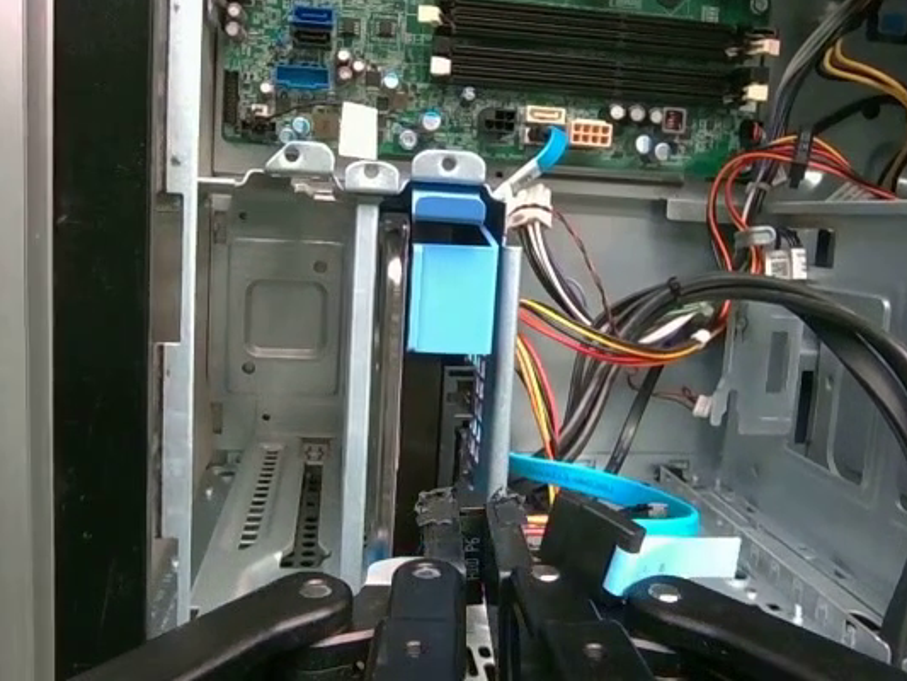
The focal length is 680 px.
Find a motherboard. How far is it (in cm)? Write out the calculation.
Pixel: (492, 4)
Opposite edges: (220, 7), (766, 23)
Size in pixels = √((766 - 220)² + (23 - 7)²) = 546 px
Physical size ≈ 24.3 cm
Distance = focal length × physical size / size in pixels = 680 × 24.3 / 546 = 30.3 cm
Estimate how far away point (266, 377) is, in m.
0.312
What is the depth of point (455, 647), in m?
0.087
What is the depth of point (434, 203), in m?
0.153
